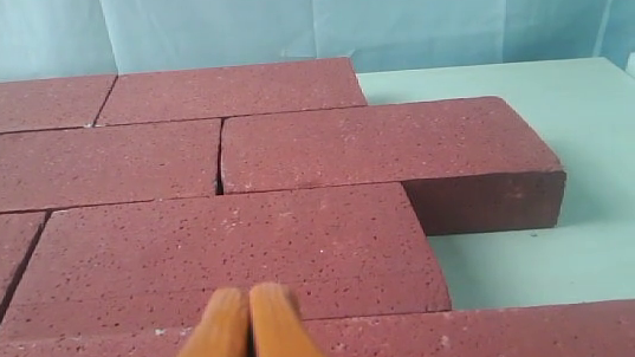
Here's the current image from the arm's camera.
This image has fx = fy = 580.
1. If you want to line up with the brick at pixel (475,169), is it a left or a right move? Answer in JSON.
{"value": "right"}
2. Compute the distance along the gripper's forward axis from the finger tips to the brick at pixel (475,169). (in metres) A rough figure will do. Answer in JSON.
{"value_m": 0.27}
